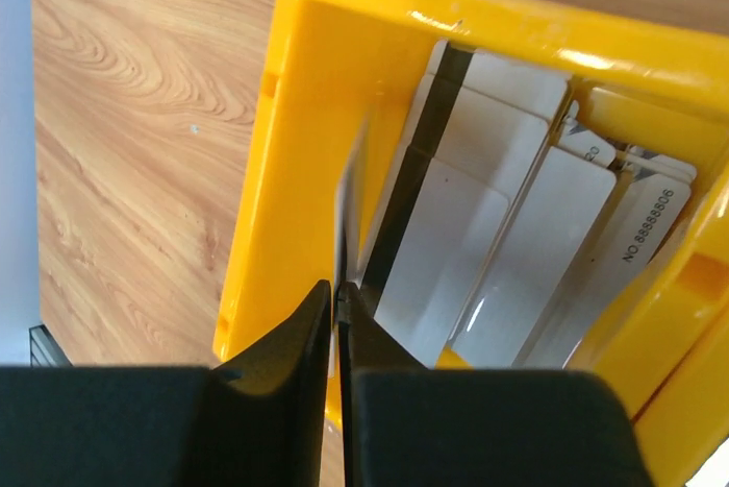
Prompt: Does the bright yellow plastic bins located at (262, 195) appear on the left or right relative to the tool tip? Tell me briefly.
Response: Left!

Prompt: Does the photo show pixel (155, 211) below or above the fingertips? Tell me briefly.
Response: In the photo, pixel (155, 211) is above the fingertips.

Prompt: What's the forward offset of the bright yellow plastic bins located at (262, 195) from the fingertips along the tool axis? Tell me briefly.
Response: About 1.8 cm, forward only.

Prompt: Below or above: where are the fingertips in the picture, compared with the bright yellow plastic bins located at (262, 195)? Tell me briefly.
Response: In the picture, the fingertips are below the bright yellow plastic bins located at (262, 195).

